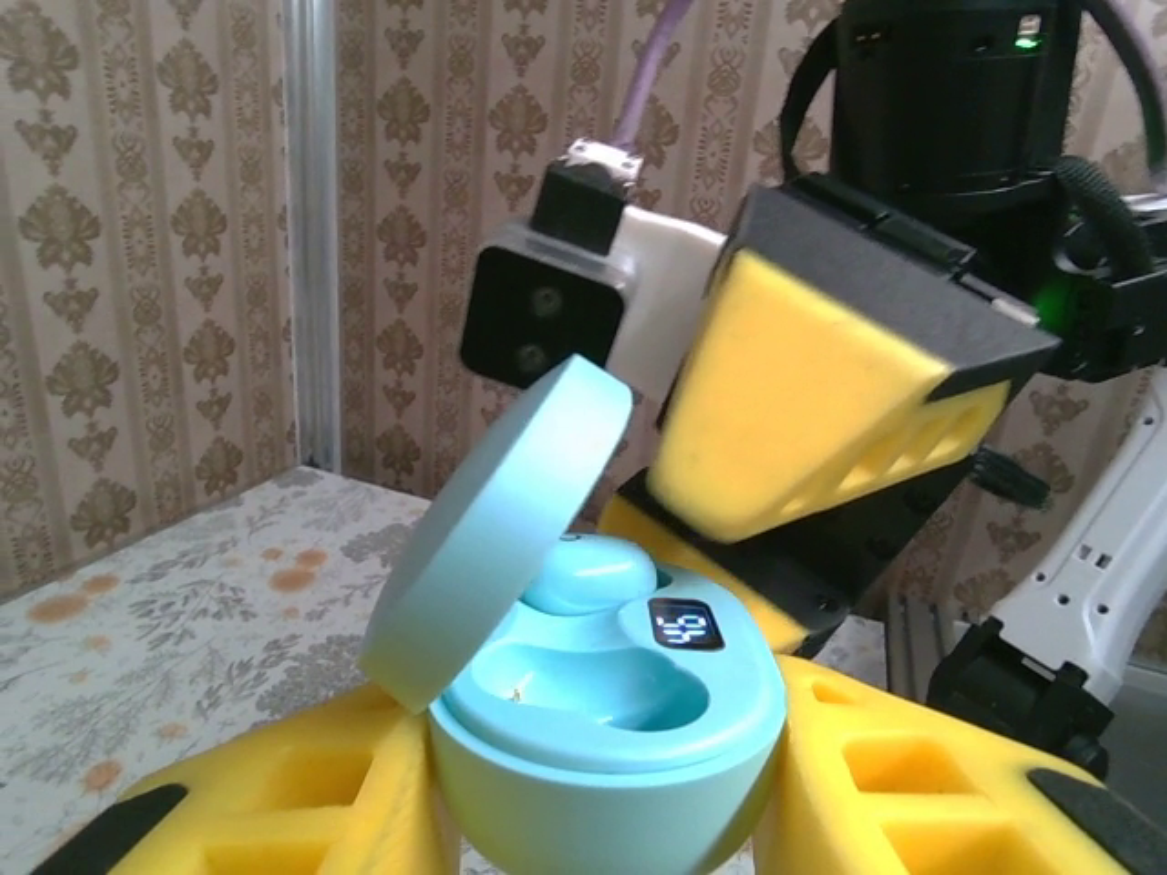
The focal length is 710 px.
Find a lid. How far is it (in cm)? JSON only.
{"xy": [476, 551], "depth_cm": 6.8}
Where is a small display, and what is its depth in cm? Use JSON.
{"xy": [682, 620], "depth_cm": 9.0}
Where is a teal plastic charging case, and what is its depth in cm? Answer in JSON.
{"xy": [602, 691], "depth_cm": 8.3}
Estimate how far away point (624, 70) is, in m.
0.70
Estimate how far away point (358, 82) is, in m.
0.80
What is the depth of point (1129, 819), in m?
0.06
